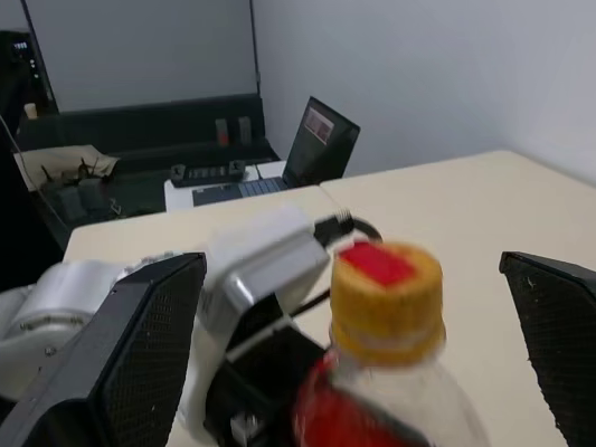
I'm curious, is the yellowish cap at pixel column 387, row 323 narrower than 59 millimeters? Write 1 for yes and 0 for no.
1
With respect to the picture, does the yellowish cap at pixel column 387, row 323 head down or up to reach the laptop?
Up.
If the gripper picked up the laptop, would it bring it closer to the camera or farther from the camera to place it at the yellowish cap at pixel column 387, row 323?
Closer.
